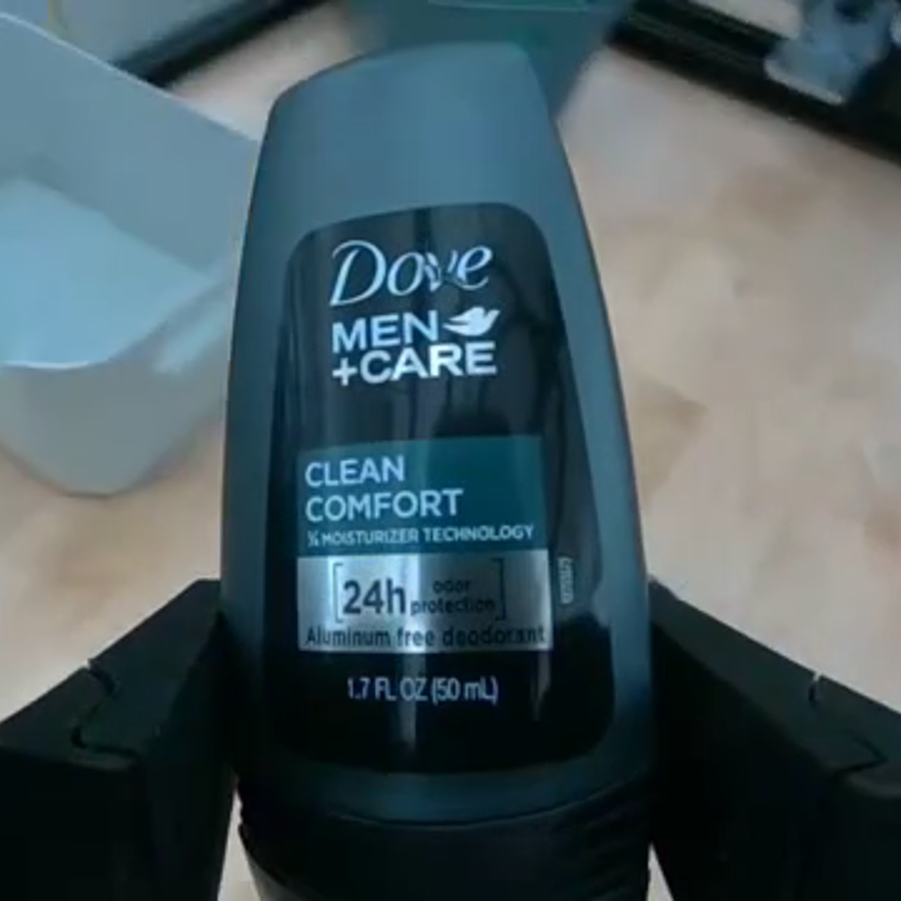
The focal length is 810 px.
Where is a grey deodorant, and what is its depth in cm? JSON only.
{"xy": [436, 426], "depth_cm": 7.9}
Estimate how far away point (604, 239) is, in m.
0.429
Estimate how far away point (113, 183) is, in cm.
38.1
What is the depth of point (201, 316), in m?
0.274
